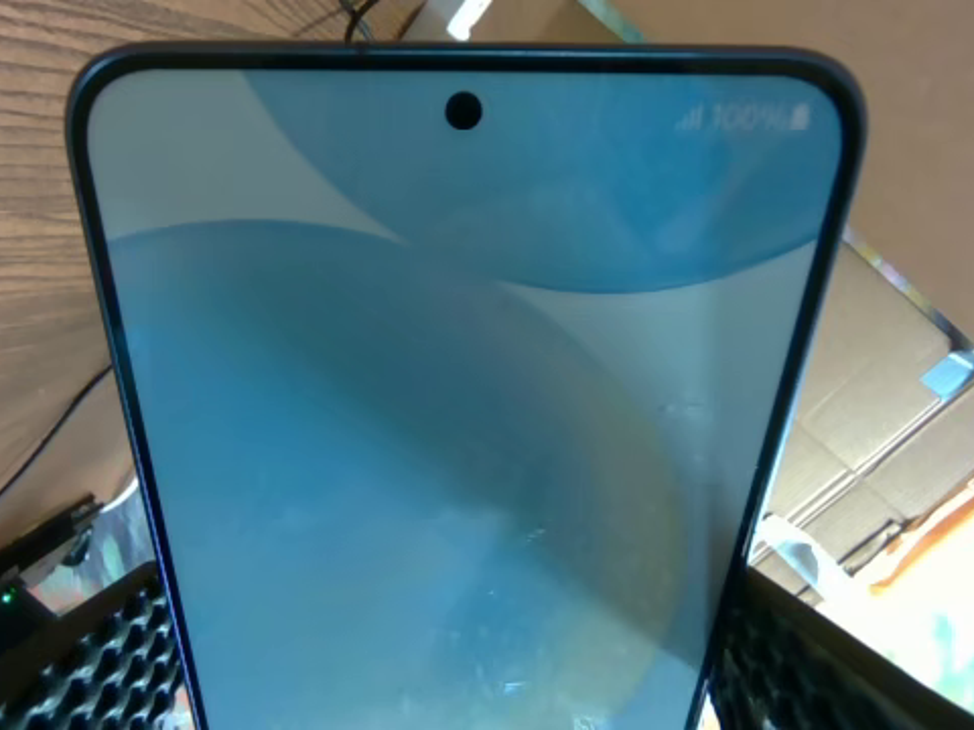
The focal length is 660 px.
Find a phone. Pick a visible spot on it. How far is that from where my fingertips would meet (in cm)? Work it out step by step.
Where the fingertips would meet: at (423, 599), depth ~ 9.5 cm
Phone: at (461, 254), depth ~ 6.7 cm
Forward = object depth - fingertip depth = 6.7 - 9.5 = -2.8 cm
Right of the fingertips ~ 0.4 cm
Down from the fingertips ~ -4.5 cm
Distance = sqrt(forward**2 + right**2 + down**2) = sqrt((-2.8)**2 + 0.4**2 + (-4.5)**2) = 5.3 cm
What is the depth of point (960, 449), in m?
0.964
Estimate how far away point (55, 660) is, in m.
0.065
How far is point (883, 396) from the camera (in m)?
0.958
